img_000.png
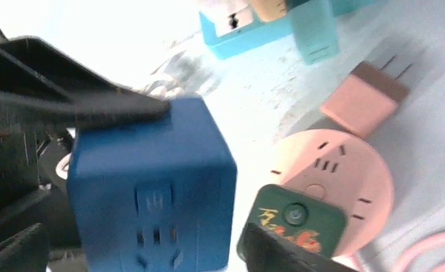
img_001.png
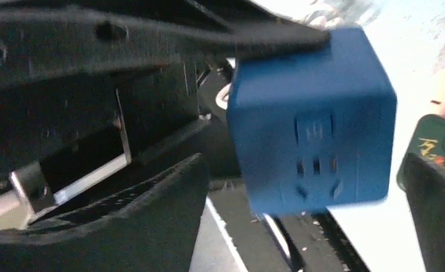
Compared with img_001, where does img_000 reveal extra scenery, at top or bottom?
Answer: top
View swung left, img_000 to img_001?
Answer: yes
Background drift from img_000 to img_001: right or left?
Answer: right
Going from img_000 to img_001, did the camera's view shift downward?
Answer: yes
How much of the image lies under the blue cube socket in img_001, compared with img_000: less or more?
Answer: more
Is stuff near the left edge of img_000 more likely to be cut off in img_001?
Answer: no
